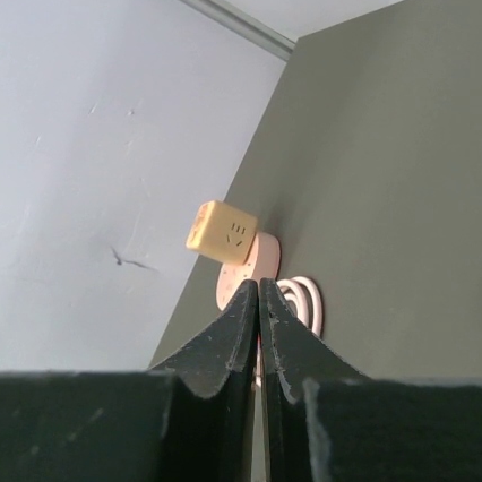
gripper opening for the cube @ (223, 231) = 6.7 cm.
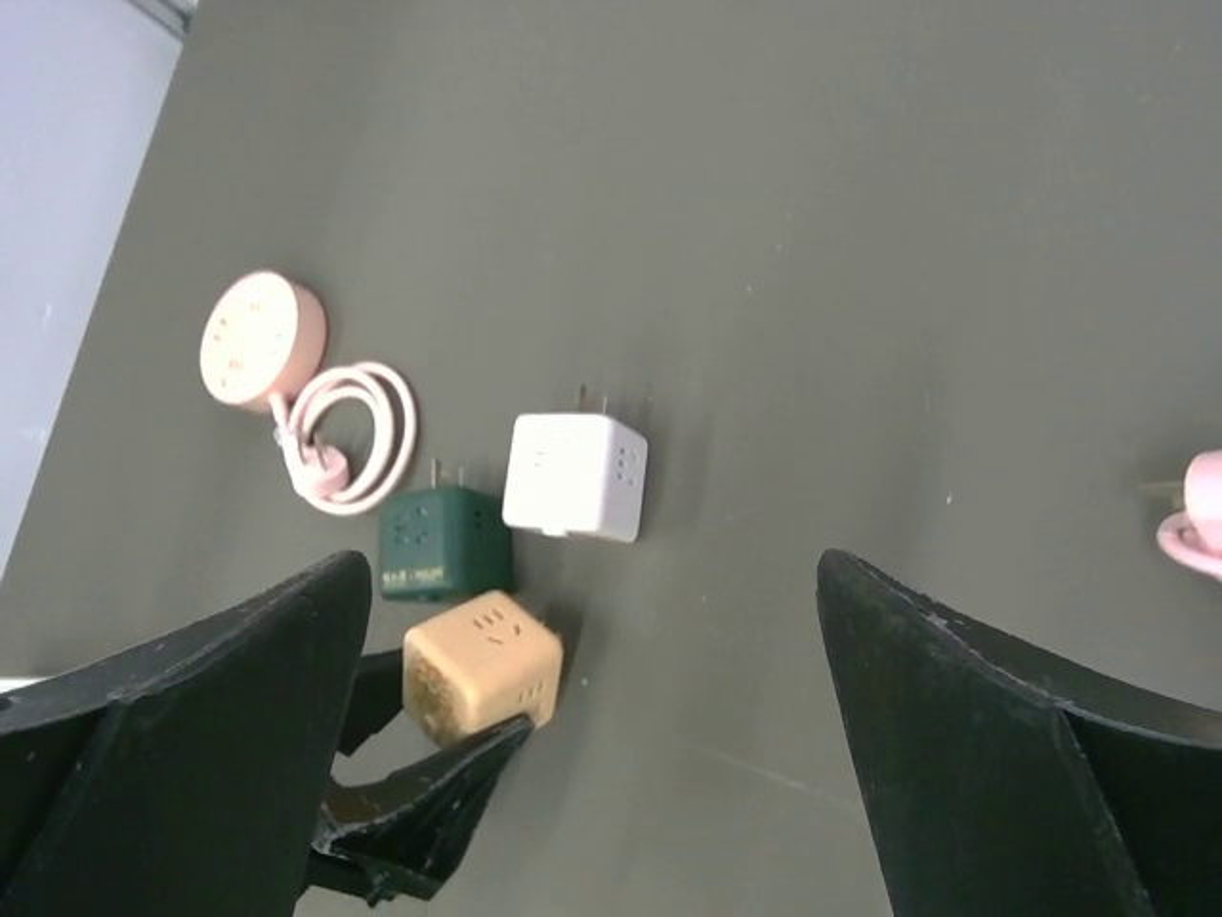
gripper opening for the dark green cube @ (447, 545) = 7.2 cm.
